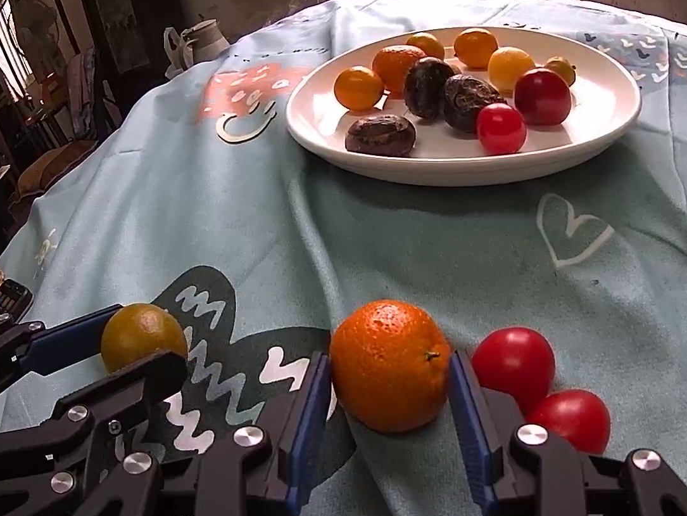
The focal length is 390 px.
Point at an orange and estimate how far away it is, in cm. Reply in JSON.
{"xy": [389, 352], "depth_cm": 11.5}
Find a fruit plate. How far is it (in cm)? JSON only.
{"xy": [603, 112], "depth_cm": 23.0}
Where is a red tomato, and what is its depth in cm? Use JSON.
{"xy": [575, 415], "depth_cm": 10.3}
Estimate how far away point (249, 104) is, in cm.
33.8
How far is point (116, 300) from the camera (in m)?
0.197
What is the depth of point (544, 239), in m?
0.180
